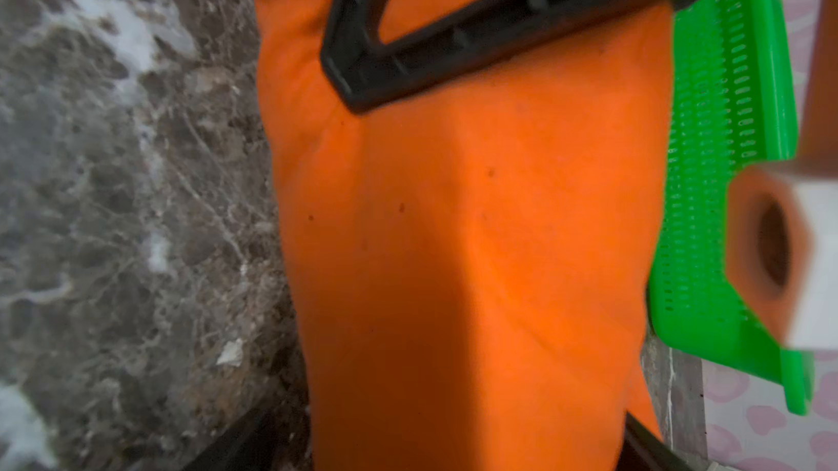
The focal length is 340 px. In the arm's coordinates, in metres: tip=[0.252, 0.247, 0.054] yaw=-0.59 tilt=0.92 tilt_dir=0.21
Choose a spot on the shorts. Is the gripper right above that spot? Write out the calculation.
Shorts: at (448, 243)
Where the gripper would land: (433, 428)
Error right in the picture ≈ -0.025 m, after correcting for the viewing angle (in raw pixels, the point is right of the landing spot)
Error up in the picture ≈ 0.043 m
Picture right, in the arm's axes = (cos(yaw), sin(yaw)) = (cos(-0.59), sin(-0.59)) = (0.831, -0.556)
Picture up, in the arm's axes = (-sin(yaw), cos(yaw)) = (0.556, 0.831)
Move = error right × picture right + error up × picture up = -0.025 × (0.831, -0.556) + 0.043 × (0.556, 0.831) = (0.003, 0.050) m
Goal = tip + move = (0.252, 0.247) + (0.003, 0.050) = (0.255, 0.297) m
Length of the move = √(0.003² + 0.050²) = 0.050 m
Lined up (within 0.02 m)? 0.050 ≥ 0.02, so no
